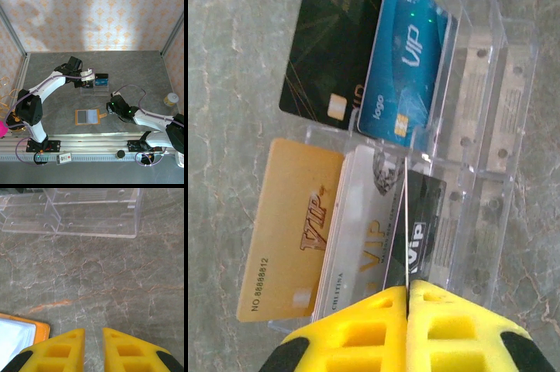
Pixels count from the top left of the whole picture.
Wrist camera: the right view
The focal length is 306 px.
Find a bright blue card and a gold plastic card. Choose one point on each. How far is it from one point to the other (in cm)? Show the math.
Bright blue card: pixel (406, 70), depth: about 16.3 cm
Gold plastic card: pixel (293, 232), depth: about 14.6 cm
Offset in the image plane: about 10.0 cm
Depth offset = 16.3 - 14.6 = 1.7 cm
Distance = sqrt(offset in the image plane^2 + depth offset^2) = sqrt(10.0^2 + 1.7^2) = 10.1 cm
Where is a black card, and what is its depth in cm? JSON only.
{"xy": [324, 62], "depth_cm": 14.5}
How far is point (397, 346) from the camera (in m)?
0.059
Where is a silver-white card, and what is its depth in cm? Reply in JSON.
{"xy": [355, 240], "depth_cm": 15.1}
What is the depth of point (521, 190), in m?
0.212
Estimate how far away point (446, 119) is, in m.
0.203
